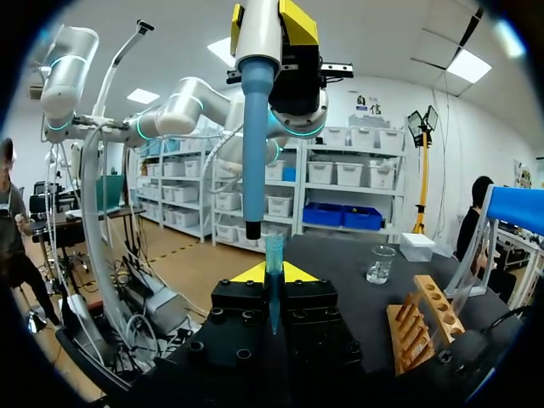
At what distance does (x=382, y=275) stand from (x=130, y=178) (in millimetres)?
5641

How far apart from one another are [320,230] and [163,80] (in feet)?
11.621

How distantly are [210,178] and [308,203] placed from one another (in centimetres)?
148.5

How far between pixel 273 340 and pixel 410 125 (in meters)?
2.367

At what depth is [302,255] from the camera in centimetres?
54.6

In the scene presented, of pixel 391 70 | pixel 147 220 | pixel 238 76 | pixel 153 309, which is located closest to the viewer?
pixel 238 76

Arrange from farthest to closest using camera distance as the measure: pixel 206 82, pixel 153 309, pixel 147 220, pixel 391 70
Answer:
pixel 147 220, pixel 206 82, pixel 391 70, pixel 153 309

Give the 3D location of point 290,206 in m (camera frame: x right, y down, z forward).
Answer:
(0.171, 0.096, 2.084)

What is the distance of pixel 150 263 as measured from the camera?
1583 millimetres

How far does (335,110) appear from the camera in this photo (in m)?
2.172

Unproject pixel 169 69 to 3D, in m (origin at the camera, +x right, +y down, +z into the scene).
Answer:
(-1.672, -2.042, 1.900)

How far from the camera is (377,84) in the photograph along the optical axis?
1.893m

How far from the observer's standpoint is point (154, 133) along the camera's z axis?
50.6 cm

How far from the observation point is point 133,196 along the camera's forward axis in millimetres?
3476

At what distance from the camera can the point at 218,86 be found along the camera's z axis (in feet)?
8.840

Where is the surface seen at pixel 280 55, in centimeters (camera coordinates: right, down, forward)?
(0.3, -7.6, 7.3)

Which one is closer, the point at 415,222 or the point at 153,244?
the point at 415,222

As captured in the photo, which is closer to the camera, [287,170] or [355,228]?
[355,228]

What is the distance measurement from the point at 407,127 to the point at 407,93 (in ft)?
3.111

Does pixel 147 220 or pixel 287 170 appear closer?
pixel 287 170

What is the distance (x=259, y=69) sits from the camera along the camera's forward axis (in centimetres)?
7.0

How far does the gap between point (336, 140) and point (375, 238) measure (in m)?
1.299

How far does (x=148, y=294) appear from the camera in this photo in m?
0.704
